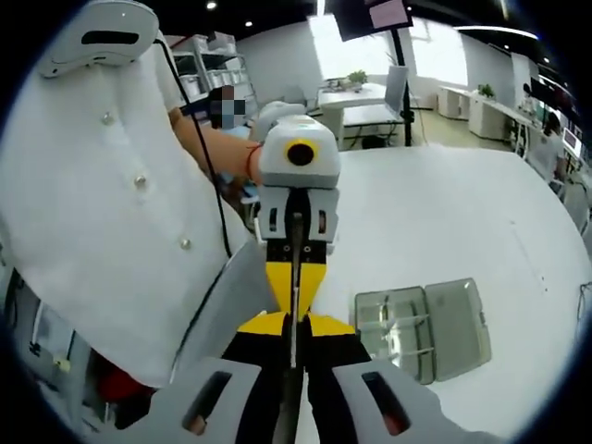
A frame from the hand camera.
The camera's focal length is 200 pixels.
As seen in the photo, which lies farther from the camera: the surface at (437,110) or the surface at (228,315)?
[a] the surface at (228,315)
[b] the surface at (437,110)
b
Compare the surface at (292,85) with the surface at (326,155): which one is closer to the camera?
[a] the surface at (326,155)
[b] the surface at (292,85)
a
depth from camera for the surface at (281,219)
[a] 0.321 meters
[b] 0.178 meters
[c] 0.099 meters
b
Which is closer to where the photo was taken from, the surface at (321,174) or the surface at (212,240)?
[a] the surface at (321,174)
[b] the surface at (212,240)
a
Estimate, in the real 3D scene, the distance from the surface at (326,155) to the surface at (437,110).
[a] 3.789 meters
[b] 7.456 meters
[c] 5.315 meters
c
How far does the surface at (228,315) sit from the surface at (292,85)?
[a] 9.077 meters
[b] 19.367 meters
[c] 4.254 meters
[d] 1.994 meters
c
